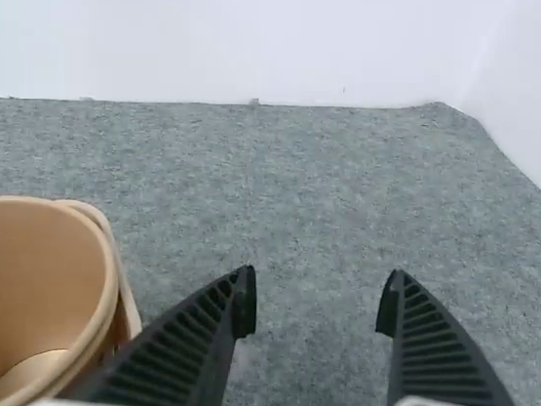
What's the distance from my viewpoint to pixel <11, 121>? Use cm. Number only.
=> 45.2
Given 40 centimetres, is pixel <540, 49> nearer the camera than that? True or false?
=> False.
Is pixel <341, 168> in front of pixel <441, 61>, as seen from the camera? True or false?
=> True.
I'd like the distance from the camera to pixel <44, 166>. Use cm. Number only.
=> 40.8
How far is it from pixel <55, 8> over to pixel <441, 61>? Use cm. Number only.
=> 45.4
What's the distance from my viewpoint to pixel <188, 112>? Use cm. Number only.
=> 50.0
